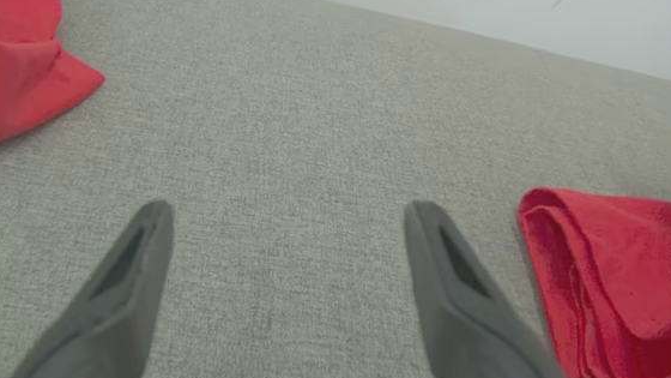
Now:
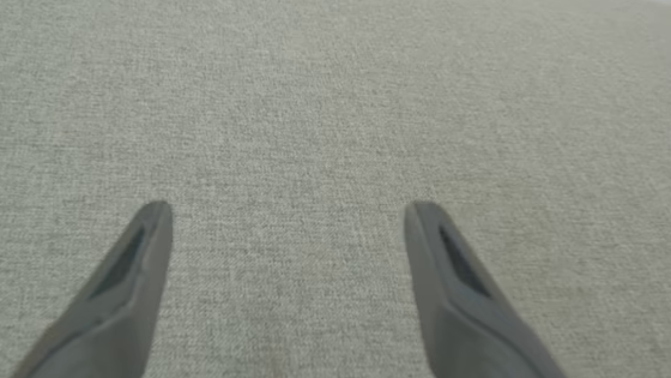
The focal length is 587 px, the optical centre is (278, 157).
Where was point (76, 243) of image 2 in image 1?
[239, 230]
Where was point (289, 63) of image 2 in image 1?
[400, 116]
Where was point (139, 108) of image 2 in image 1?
[283, 138]
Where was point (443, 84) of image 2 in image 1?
[530, 147]
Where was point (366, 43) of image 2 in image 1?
[464, 107]
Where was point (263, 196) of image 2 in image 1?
[379, 216]
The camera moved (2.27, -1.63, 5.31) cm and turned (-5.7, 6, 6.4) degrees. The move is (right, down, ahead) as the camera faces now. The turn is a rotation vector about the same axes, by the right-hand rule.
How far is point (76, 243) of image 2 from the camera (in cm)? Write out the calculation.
Match in image 1: (239, 230)
Lens distortion: small
Without the rotation = (239, 230) rotated by (5.7, -6, -6.4) degrees = (182, 179)
Disparity in x = 182 - 76 = 106 px
Pixels from centre = 182 - 278 = -96 px
Depth = (focal length * move right - pixels from centre * move ahead) / disparity = (587 * 2.27 - (-96) * 5.31) / 106 = (1332.49 - (-509.76)) / 106 = 1842.25 / 106 = 17.4 cm
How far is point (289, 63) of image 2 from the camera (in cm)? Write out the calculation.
Match in image 1: (400, 116)
Lens distortion: small
Without the rotation = (400, 116) rotated by (5.7, -6, -6.4) degrees = (330, 48)
Disparity in x = 330 - 289 = 41 px
Pixels from centre = 330 - 278 = 52 px
Depth = (focal length * move right - pixels from centre * move ahead) / disparity = (587 * 2.27 - 52 * 5.31) / 41 = (1332.49 - 276.12) / 41 = 1056.37 / 41 = 25.8 cm
